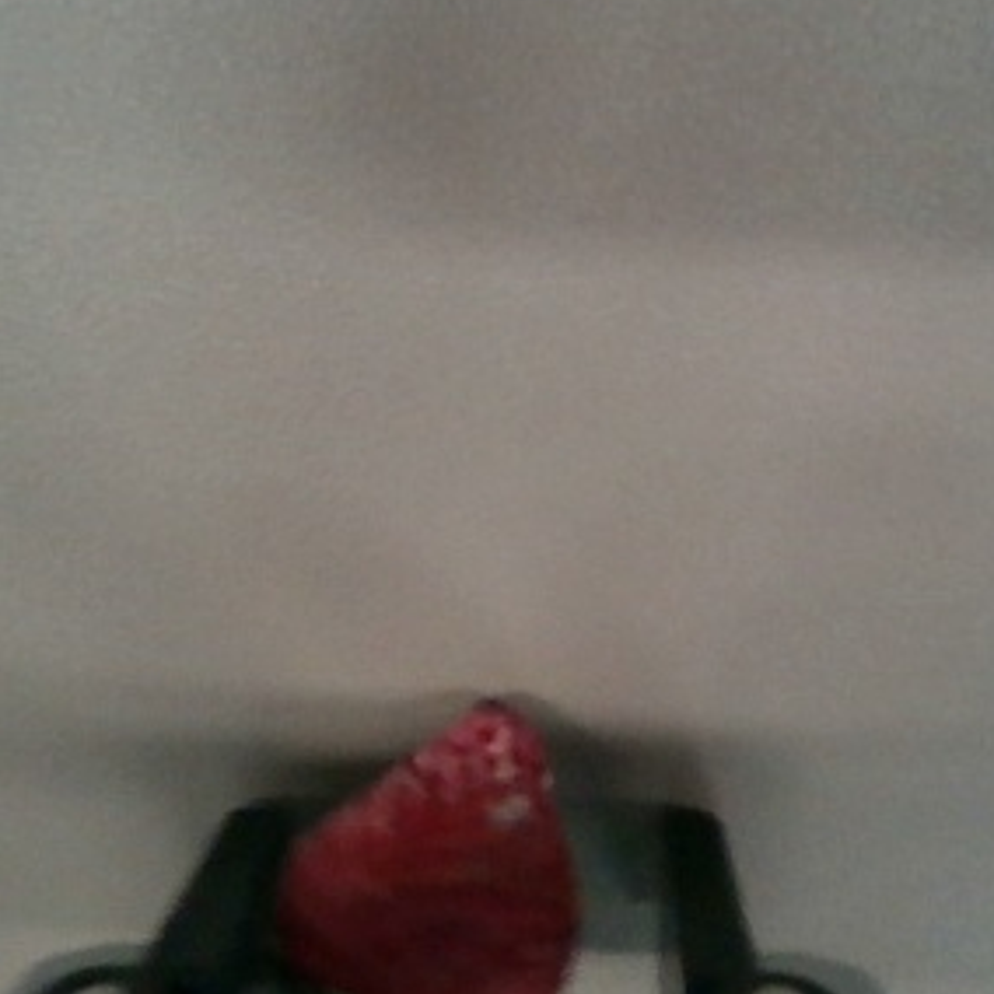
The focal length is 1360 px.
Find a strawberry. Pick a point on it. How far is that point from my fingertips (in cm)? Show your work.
Where the fingertips would meet: pixel (476, 890), depth ≈ 16.4 cm
Strawberry: pixel (428, 901), depth ≈ 13.1 cm
Forward = object depth - fingertip depth = 13.1 - 16.4 = -3.3 cm
Right of the fingertips ≈ -0.2 cm
Down from the fingertips ≈ -1.1 cm
Straight-line distance = √(forward² + right² + down²) = √((-3.3)² + (-0.2)² + (-1.1)²) = 3.5 cm
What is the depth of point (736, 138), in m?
0.12
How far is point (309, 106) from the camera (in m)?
0.12
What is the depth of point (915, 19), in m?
0.12
